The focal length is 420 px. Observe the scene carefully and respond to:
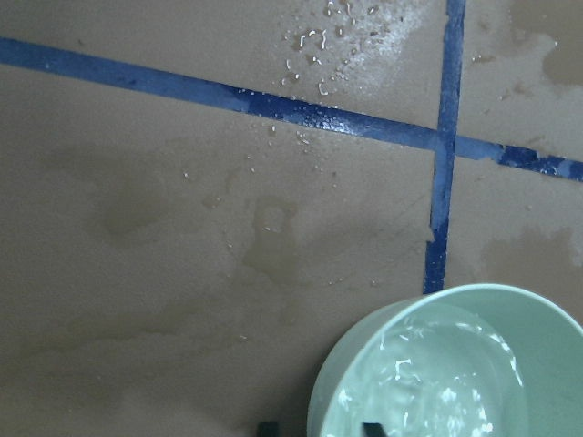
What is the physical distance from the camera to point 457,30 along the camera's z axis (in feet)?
0.646

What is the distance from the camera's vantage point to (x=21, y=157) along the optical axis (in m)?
0.149

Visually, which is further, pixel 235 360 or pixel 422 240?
pixel 422 240

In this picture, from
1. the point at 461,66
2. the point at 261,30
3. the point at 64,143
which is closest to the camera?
the point at 64,143

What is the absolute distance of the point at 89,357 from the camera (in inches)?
5.93

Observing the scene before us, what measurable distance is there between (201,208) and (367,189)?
0.229 ft

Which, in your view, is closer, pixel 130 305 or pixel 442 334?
pixel 130 305

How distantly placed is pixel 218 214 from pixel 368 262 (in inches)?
2.59

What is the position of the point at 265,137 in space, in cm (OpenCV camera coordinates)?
(-1.1, -3.4, 17.1)

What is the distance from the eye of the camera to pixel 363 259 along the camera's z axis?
7.02 inches

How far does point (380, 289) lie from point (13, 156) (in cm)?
14.8

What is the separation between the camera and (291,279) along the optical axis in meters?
0.170

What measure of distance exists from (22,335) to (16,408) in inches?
0.97

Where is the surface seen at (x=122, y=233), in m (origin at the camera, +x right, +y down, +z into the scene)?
(-0.062, 0.005, 0.156)

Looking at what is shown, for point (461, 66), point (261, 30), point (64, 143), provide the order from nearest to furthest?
1. point (64, 143)
2. point (261, 30)
3. point (461, 66)

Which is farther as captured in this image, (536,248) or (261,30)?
(536,248)

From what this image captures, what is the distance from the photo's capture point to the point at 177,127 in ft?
0.535

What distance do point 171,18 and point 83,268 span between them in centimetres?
10.1

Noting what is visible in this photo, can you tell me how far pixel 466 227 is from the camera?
192 millimetres

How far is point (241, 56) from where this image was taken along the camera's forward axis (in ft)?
0.561

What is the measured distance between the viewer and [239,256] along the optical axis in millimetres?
166

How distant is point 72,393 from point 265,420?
0.071 meters

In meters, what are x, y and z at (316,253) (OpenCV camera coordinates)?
(0.010, 0.013, 0.173)
